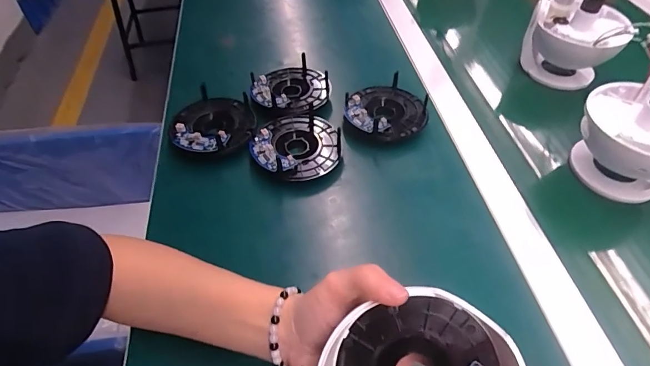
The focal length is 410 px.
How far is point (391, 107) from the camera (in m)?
0.491
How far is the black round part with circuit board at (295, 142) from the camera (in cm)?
46.6
